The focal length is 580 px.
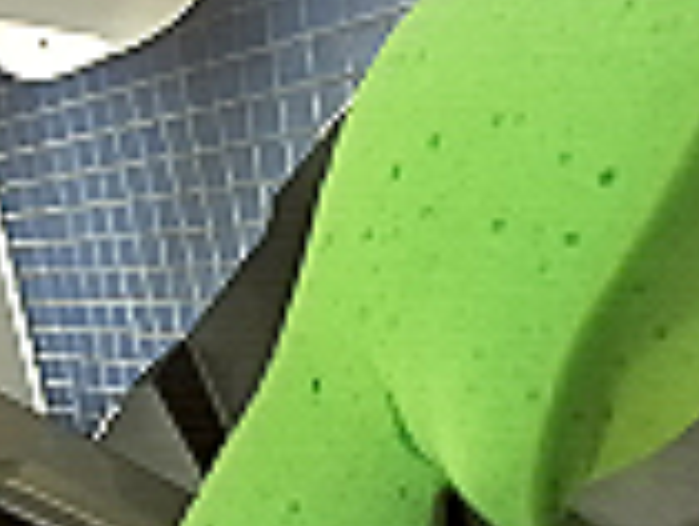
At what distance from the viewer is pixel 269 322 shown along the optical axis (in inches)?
17.96

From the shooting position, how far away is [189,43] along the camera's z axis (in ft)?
2.501

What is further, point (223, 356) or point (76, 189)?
point (76, 189)

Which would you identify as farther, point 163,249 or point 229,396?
point 163,249

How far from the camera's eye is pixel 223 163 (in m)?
0.779

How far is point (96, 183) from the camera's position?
929 millimetres

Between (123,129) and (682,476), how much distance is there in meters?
0.833

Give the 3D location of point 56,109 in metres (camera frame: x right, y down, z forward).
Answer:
(-0.459, -0.242, 0.942)

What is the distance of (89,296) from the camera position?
1.008 meters

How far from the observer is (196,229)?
32.84 inches

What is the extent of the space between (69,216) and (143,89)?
11.17 inches

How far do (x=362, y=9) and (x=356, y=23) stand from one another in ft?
0.051

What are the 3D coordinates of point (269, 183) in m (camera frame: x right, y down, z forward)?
(-0.100, -0.101, 0.742)

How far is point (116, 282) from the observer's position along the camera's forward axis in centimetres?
96.1

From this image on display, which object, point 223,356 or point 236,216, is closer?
point 223,356

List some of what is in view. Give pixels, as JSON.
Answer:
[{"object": "sponge", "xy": [562, 216]}]

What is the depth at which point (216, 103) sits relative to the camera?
76.1cm

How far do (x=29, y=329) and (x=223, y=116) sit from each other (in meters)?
0.656
